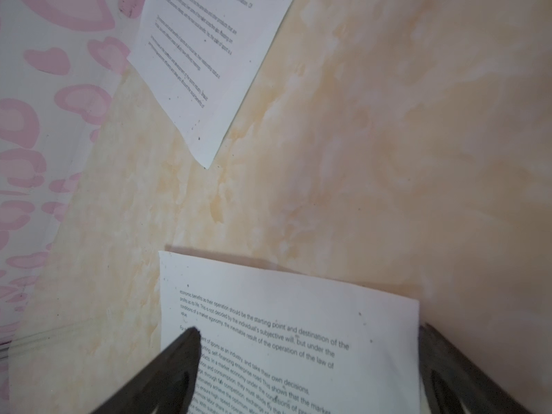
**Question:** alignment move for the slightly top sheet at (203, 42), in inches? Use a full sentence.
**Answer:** To center the slightly top sheet at (203, 42) on the tool axis, the gripper moves 3.3 inches left and 4.6 inches up.

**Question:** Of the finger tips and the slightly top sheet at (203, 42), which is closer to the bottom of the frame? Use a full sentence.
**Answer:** The finger tips are nearer the bottom of the frame than the slightly top sheet at (203, 42).

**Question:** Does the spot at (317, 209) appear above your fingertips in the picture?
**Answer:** Yes.

